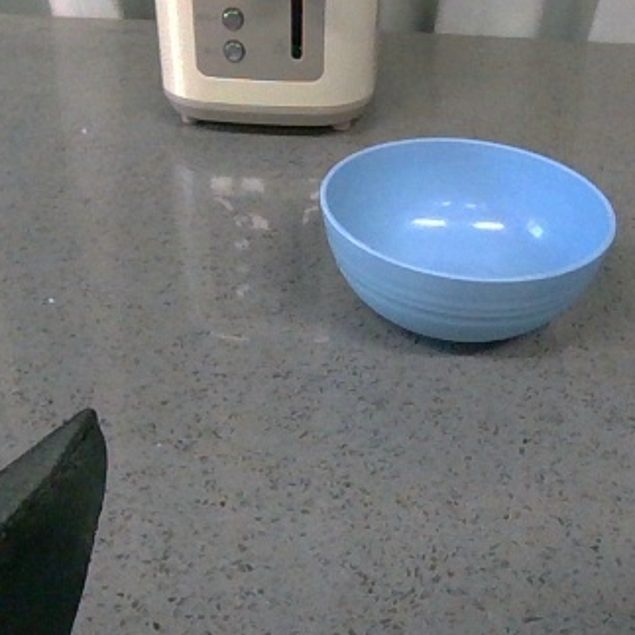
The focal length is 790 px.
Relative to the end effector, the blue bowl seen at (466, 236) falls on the right.
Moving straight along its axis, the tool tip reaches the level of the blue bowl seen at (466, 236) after 30 centimeters.
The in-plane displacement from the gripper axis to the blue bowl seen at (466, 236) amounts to 5 centimeters to the right and 13 centimeters down.
